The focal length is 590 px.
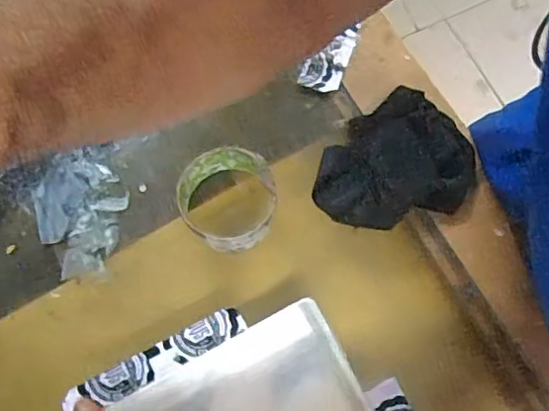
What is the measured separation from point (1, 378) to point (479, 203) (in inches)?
18.17

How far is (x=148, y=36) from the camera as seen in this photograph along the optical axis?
0.219m

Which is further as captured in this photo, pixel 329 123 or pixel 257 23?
pixel 329 123

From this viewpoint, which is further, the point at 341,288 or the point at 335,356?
the point at 341,288

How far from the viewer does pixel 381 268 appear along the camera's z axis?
551 mm

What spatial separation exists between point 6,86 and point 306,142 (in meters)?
0.436

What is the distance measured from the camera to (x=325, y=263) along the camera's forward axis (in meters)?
0.555

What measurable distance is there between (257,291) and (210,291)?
0.044 meters

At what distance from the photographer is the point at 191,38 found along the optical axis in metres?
0.240

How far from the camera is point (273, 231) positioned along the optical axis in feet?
1.831

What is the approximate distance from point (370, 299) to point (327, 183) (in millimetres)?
122

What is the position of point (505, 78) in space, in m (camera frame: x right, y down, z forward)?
(0.552, -0.303, 1.397)

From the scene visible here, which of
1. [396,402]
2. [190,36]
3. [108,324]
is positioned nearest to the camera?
[190,36]

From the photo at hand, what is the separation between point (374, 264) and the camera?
552 millimetres

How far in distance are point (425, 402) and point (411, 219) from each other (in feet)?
0.530

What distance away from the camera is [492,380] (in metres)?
0.505

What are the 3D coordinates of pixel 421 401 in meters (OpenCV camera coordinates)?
(0.130, 0.173, 0.516)

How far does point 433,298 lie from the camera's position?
53.8 centimetres

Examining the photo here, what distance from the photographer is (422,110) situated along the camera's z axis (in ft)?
1.703

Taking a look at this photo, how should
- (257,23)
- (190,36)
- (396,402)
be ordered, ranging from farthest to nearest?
(396,402)
(257,23)
(190,36)

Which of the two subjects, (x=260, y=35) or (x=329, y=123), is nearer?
(x=260, y=35)

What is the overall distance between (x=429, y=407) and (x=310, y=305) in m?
0.144

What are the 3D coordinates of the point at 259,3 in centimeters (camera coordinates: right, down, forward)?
(-0.7, -9.4, 27.3)
